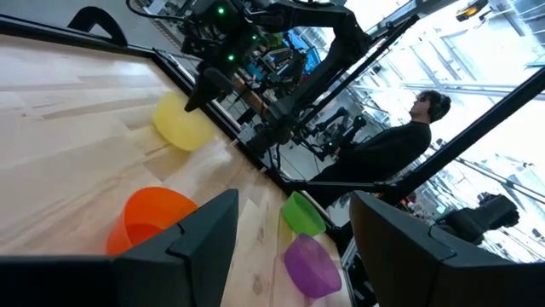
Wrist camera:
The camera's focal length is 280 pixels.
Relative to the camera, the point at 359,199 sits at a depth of 96 millimeters.
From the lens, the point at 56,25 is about 432 millimeters away.
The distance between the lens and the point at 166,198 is 312 millimeters.
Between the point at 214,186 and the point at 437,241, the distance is 455 millimeters.
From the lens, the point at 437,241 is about 65 millimeters away.
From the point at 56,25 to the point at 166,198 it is 359 millimeters.
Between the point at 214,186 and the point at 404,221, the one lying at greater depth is the point at 214,186.
